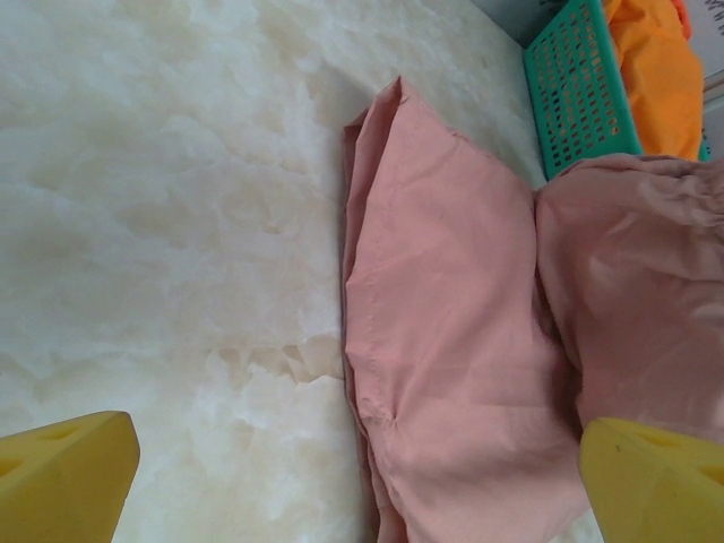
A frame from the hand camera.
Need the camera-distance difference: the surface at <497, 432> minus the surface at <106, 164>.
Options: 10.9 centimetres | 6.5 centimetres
10.9 centimetres

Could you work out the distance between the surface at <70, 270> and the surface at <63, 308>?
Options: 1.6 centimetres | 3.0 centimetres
1.6 centimetres

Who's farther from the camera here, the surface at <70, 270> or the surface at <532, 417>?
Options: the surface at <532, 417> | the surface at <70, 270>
the surface at <532, 417>

